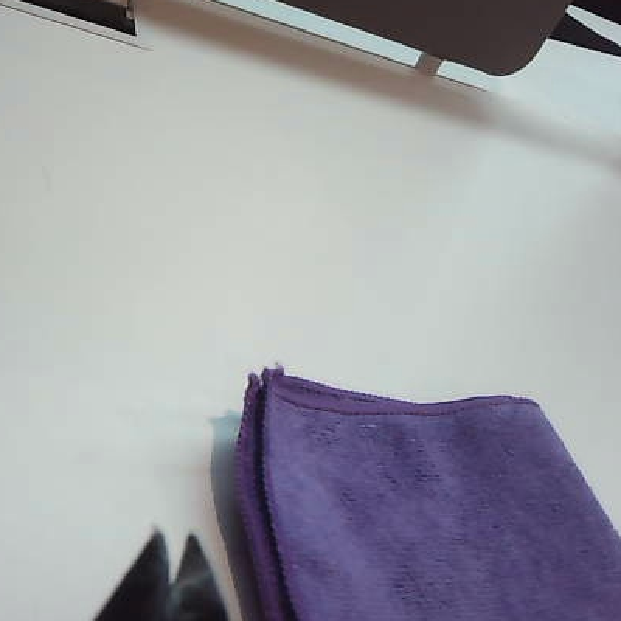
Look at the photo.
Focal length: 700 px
> Would the gripper still be short of the cloth at pixel (440,525) after advancing 70 mm in the direction it points?
Options: No | Yes
Yes
> I'm aiming for the cloth at pixel (440,525): left or right from here?
Options: left | right
right
